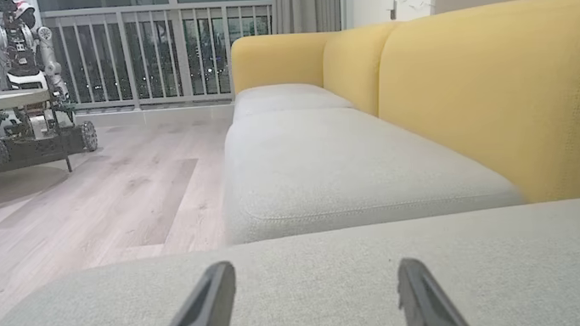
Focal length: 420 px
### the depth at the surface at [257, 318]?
14 in.

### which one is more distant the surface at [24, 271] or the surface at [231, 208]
The surface at [24, 271].

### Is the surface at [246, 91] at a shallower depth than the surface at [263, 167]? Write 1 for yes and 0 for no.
0

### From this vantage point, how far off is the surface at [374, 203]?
28 in.

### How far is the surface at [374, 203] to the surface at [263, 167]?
12 in.

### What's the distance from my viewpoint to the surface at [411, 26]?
59 in.

